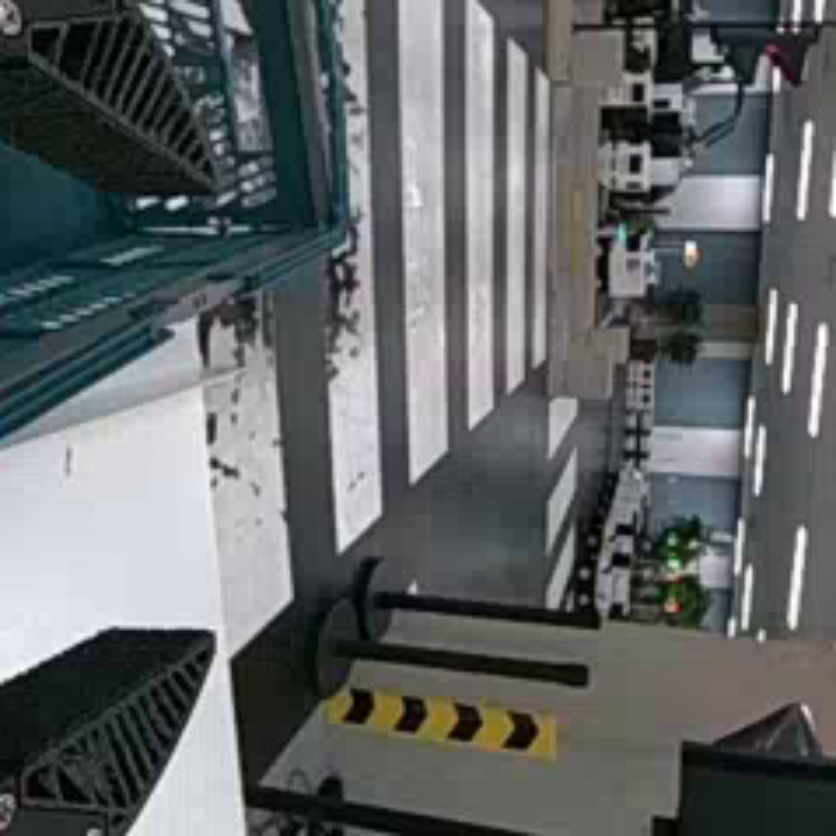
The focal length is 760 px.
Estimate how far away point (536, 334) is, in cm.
602.1
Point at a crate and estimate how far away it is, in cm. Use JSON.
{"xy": [40, 271], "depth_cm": 40.6}
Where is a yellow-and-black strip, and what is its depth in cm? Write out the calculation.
Location: (414, 718)
Opposite edges: (330, 705), (556, 738)
Size in the image = sqrt((556 - 330)^2 + (738 - 705)^2) = 228 px
True size ≈ 78.0 cm
Distance = focal length * true size / size in the image = 760 * 78.0 / 228 = 260.0 cm
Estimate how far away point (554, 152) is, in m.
6.372
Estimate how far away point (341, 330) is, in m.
2.564
